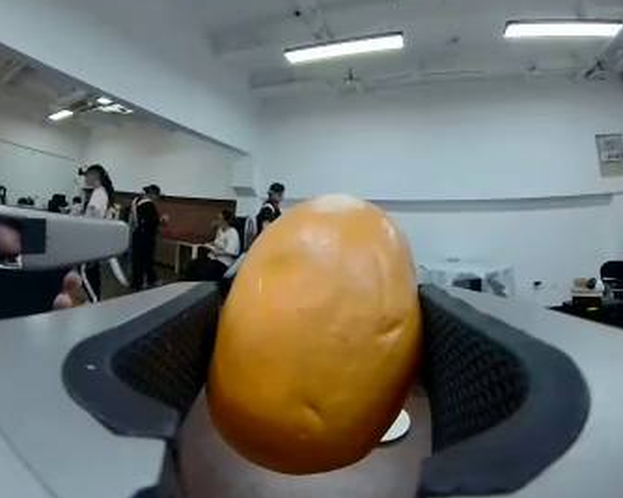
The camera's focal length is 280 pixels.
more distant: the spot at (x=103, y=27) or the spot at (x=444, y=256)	The spot at (x=444, y=256).
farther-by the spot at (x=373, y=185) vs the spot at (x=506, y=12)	1.94 m.
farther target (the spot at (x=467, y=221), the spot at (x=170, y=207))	The spot at (x=170, y=207).
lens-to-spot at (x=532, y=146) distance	3.04 m.
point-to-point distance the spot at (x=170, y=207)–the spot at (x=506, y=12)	6.36 m.
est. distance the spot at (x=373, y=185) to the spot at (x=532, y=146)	2.27 m.
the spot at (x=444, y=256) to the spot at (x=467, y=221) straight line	0.56 m.
